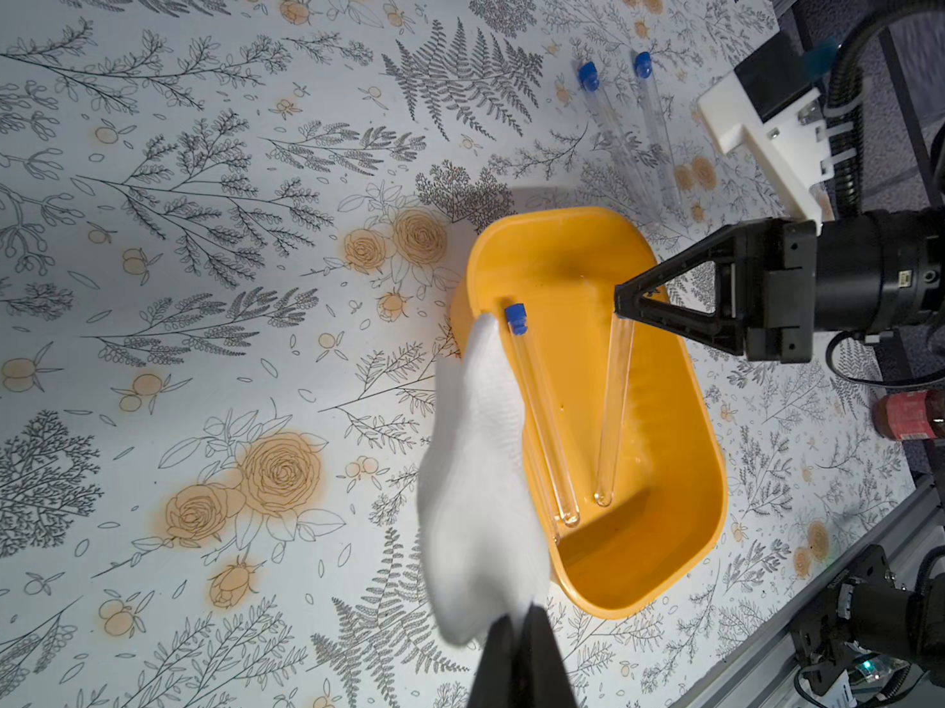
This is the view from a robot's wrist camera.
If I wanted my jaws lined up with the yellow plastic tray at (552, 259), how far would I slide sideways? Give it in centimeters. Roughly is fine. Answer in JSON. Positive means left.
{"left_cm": -3}
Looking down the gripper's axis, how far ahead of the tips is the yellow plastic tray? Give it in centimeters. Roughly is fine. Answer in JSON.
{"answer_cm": 29}
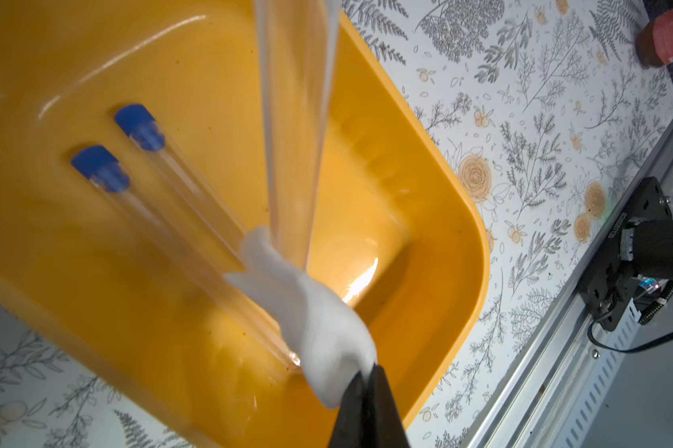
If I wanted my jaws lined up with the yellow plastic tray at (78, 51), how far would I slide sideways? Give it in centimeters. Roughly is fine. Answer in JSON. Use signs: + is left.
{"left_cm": 14}
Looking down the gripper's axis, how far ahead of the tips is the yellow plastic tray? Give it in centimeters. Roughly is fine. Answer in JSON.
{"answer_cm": 9}
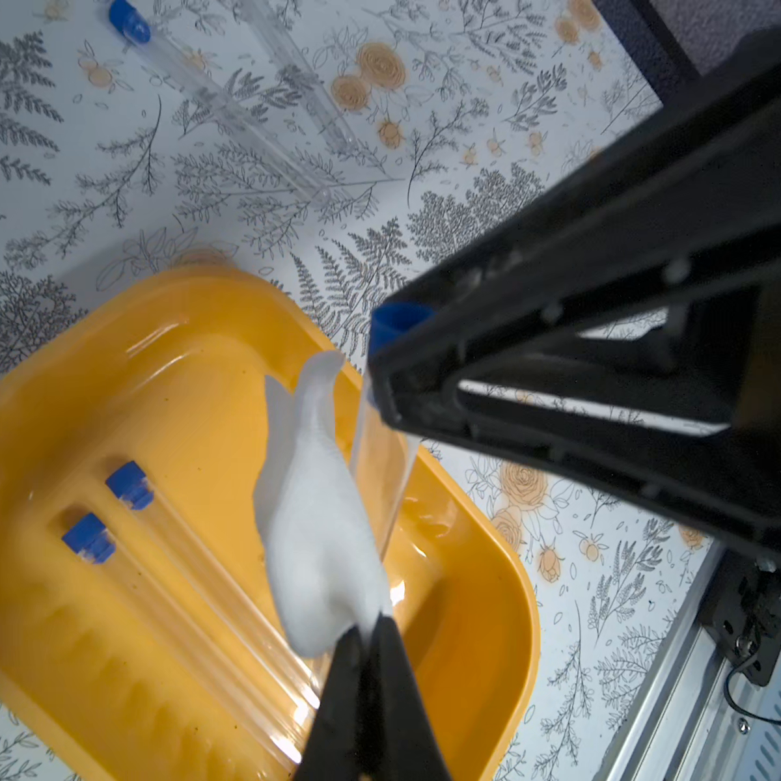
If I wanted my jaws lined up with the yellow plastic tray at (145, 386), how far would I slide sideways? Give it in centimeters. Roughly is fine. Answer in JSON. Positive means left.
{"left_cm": 11}
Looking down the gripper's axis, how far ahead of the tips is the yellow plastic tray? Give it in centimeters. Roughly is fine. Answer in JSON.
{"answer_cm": 14}
